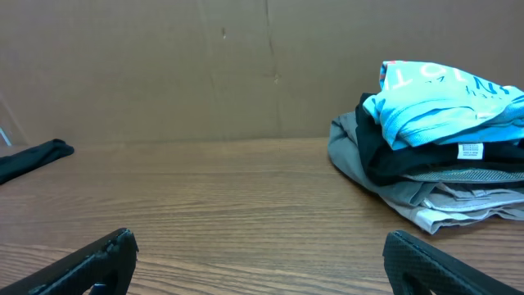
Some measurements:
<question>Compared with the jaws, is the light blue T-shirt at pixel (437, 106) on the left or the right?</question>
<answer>Right, no doubt.</answer>
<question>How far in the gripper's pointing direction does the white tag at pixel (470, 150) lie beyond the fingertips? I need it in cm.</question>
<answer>About 20.0 cm.</answer>
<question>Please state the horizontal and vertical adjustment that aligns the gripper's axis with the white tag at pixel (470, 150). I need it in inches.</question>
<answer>It's 9.4 in right and 2.2 in down.</answer>
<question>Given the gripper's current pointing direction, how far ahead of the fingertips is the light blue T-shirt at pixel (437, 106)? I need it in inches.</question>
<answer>Roughly 9.5 in ahead of the tips.</answer>
